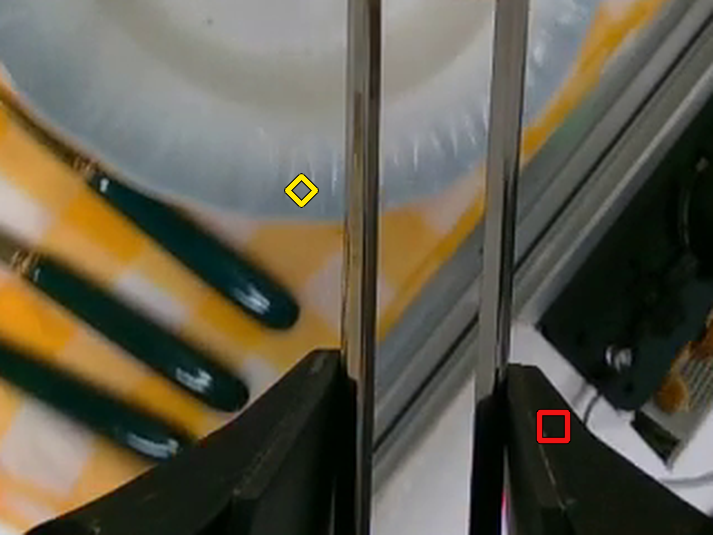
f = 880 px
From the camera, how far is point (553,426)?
10.8 centimeters
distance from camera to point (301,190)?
26.1 centimeters
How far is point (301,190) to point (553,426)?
16.4 centimeters
